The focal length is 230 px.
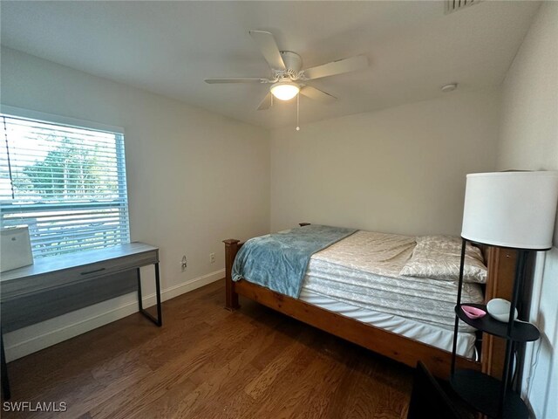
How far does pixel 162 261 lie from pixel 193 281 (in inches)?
21.5

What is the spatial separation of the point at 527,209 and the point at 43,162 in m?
3.09

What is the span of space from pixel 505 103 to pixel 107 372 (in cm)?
413

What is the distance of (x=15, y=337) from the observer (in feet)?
5.90

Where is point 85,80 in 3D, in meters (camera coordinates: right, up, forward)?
(-1.78, 1.18, 2.10)

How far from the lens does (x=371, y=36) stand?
1.58 m

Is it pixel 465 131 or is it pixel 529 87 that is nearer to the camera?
pixel 529 87

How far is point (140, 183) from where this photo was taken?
98.9 inches

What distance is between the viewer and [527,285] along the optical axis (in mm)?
1226

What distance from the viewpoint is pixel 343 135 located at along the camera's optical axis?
3.39m

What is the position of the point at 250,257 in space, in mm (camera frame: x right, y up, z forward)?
(-293, -501, 2371)

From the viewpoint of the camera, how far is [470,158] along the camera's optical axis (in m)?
2.59

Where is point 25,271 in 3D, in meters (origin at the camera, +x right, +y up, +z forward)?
(-1.78, -0.43, 1.61)

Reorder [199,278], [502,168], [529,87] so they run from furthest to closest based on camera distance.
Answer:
[199,278] → [502,168] → [529,87]

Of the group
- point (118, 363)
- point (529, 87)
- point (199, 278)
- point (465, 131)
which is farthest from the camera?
point (199, 278)

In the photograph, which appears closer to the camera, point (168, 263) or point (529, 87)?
point (529, 87)

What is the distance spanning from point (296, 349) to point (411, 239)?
5.89 ft

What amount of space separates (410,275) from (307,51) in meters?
1.80

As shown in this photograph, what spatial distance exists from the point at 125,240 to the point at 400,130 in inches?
138

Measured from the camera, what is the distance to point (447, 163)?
2.70 m

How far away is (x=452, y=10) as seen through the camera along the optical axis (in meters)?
1.31

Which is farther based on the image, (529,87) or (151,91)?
(151,91)

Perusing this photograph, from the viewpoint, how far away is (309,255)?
2.06 metres
